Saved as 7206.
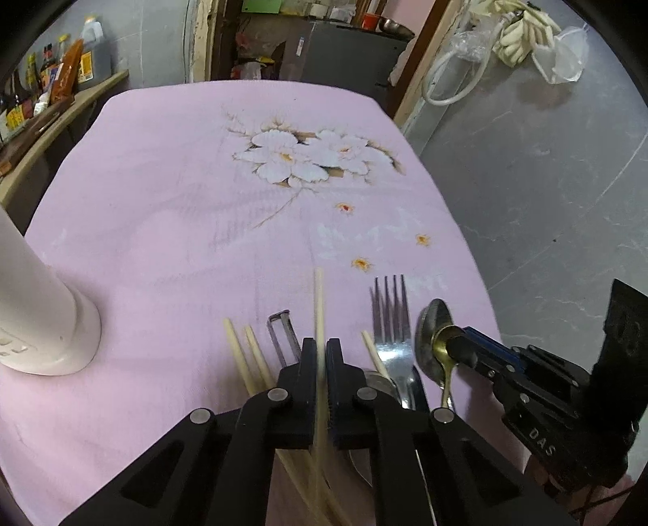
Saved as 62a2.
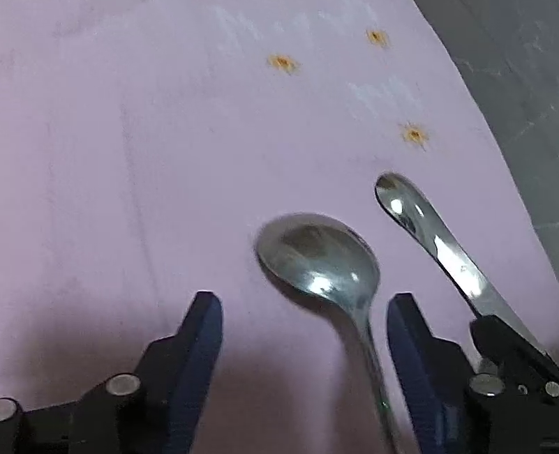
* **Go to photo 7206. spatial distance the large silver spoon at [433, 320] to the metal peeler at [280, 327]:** 10 centimetres.
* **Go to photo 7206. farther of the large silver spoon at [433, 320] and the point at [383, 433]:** The large silver spoon at [433, 320].
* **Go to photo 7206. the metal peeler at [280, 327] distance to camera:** 14 centimetres.
